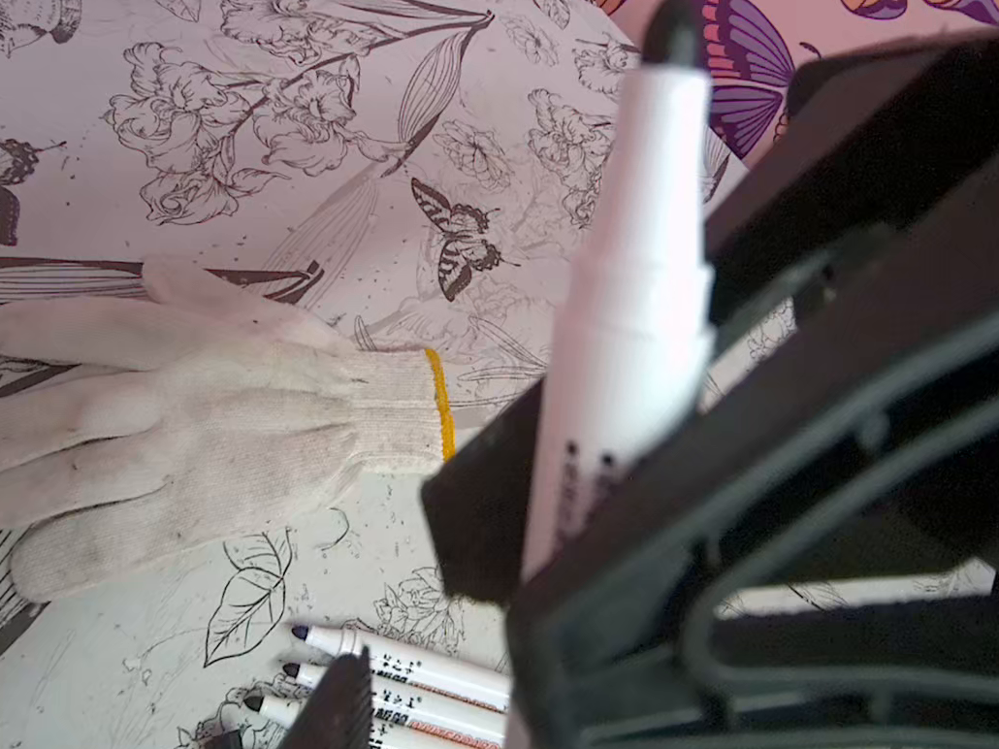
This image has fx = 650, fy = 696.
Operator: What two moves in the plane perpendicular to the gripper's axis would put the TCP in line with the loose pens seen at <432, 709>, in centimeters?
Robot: The gripper should go 2.2 cm to the left and 16.9 cm down.
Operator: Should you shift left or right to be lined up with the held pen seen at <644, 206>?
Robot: It's right for the held pen seen at <644, 206>.
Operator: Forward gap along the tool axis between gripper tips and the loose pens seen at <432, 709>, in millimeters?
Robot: Roughly 112 mm.
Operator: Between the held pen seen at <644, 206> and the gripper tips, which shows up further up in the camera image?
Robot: In the camera image, the held pen seen at <644, 206> appears further up.
